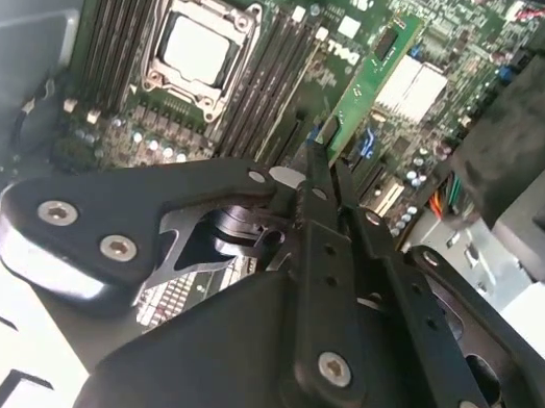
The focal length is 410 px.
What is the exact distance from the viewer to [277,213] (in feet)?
0.396

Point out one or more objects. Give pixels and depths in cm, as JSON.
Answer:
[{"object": "green memory stick", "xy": [375, 72], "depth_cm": 15.7}]

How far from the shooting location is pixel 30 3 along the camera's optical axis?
26.0 centimetres

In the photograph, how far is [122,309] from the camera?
75 millimetres

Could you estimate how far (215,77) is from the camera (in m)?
0.325

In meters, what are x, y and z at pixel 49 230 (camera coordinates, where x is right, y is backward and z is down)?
(-0.038, -0.073, 0.005)

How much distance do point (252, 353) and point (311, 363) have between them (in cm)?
1.2

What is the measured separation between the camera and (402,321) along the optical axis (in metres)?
0.085

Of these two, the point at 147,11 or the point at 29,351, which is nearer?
the point at 29,351

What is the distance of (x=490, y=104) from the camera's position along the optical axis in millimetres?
312

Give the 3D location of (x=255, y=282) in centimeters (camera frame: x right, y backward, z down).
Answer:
(-0.3, -8.7, 1.6)

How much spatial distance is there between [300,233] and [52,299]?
5.3 cm

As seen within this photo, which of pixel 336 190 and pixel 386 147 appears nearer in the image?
pixel 336 190

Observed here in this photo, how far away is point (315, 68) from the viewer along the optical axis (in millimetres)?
319

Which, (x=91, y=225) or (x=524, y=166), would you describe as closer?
(x=91, y=225)

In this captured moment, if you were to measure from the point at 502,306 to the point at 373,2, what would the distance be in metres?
0.222

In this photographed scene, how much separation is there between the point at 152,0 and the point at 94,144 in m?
0.141

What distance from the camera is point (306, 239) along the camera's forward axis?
9.6 centimetres
